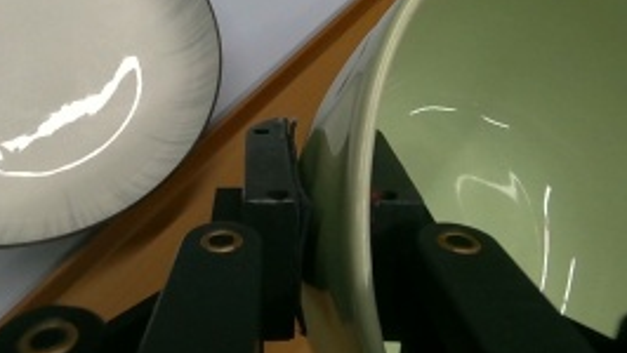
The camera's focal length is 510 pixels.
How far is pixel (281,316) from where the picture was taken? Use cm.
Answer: around 7.9 centimetres
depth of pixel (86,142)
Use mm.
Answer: around 226 millimetres
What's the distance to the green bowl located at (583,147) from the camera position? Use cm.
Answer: around 17.1 centimetres
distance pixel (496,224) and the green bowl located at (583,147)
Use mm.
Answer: around 37 millimetres
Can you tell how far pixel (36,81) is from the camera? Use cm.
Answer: around 22.8 centimetres
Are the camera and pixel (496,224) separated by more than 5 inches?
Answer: yes
